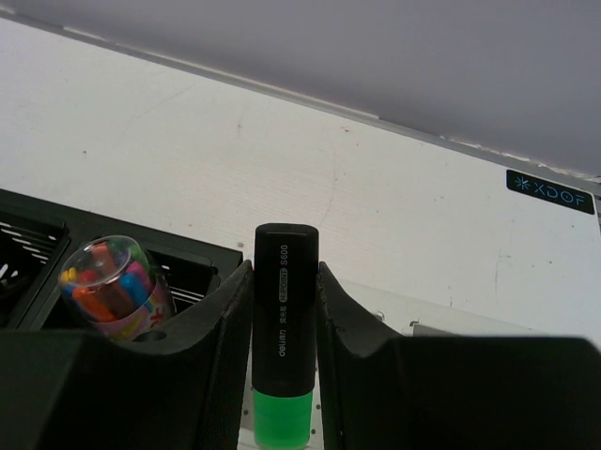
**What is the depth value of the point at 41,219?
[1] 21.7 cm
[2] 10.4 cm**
1

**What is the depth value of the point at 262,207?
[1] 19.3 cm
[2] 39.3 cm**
2

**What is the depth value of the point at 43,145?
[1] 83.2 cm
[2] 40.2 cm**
2

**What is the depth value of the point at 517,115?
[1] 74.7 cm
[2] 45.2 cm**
2

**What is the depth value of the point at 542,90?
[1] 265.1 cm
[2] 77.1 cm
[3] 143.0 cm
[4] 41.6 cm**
4

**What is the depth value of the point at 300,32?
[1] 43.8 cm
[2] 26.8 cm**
1

